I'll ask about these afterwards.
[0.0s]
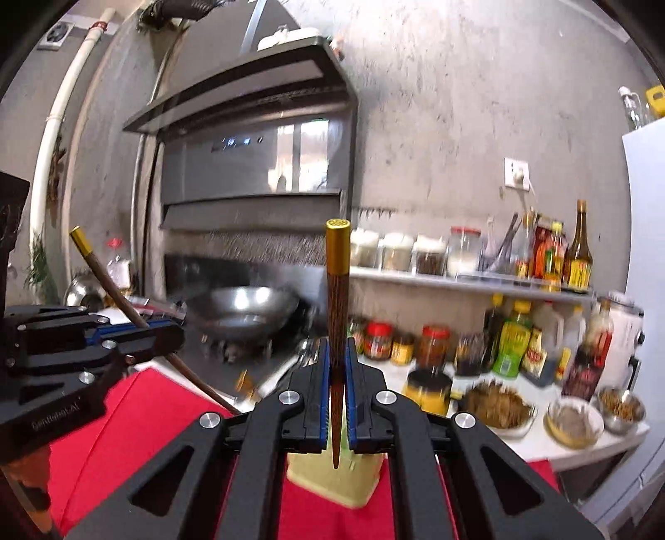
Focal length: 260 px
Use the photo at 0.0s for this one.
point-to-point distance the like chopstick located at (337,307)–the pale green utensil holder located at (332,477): 327 mm
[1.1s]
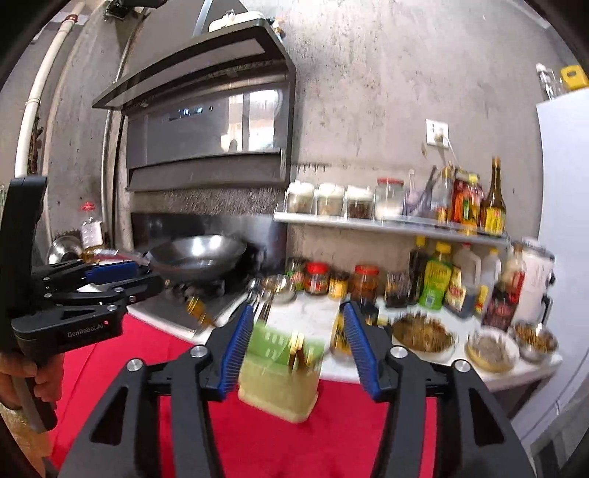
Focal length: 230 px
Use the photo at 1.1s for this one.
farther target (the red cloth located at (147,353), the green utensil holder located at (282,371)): the red cloth
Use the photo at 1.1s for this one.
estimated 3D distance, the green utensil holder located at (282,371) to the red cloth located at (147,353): 364 mm
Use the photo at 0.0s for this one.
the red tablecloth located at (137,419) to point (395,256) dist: 731 mm
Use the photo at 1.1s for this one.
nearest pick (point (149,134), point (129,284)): point (129,284)
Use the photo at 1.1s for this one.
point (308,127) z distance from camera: 703 mm
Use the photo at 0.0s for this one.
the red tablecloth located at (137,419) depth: 357 mm
